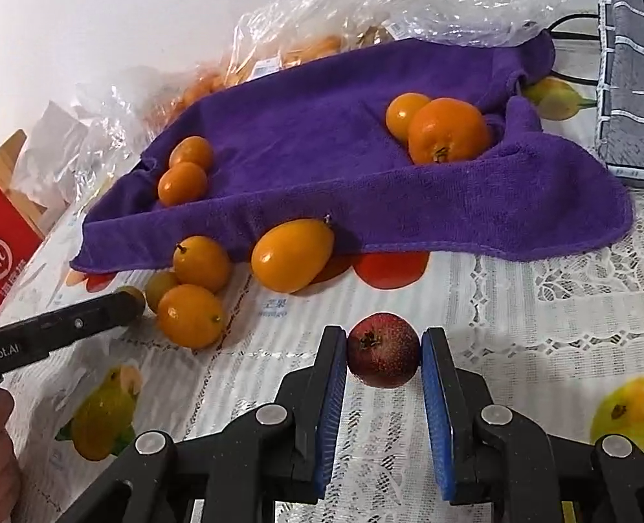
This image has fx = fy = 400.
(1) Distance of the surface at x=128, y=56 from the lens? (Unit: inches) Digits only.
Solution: 23.4
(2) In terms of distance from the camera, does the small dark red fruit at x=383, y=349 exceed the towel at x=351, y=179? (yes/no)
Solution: No
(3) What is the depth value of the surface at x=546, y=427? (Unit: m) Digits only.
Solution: 0.105
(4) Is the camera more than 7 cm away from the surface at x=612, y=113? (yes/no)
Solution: Yes
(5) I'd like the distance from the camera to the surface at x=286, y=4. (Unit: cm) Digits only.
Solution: 41.6
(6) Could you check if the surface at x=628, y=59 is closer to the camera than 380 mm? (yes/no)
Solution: Yes
